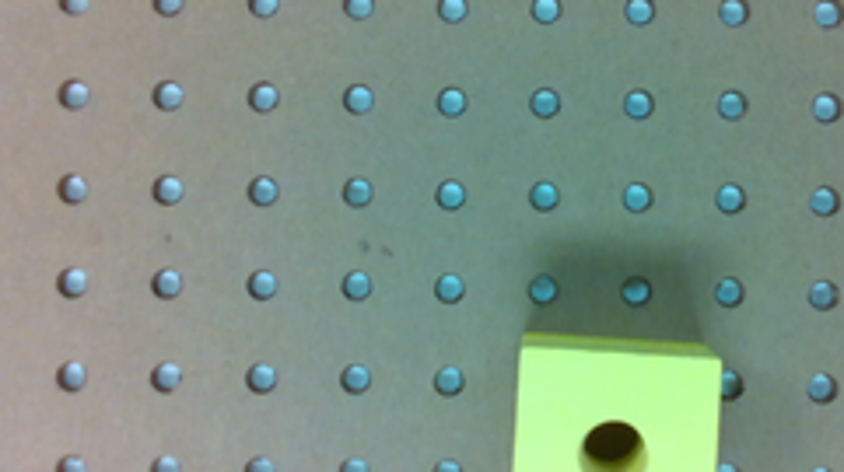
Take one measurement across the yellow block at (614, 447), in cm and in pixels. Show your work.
Physical size ≈ 4.8 cm
Endpoints: (515, 442), (714, 454)
Apparent size = √((714 − 515)² + (454 − 442)²) = 199 px
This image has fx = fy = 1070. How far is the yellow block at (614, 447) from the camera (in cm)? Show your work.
Depth = focal length × physical size / apparent size = 1070 × 4.8 / 199 = 25.8 cm
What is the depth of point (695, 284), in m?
0.290
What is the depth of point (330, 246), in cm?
29.0
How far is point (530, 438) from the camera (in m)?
0.260
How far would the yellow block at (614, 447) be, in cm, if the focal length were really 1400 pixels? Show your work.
Depth = focal length × physical size / apparent size = 1400 × 4.8 / 199 = 33.8 cm
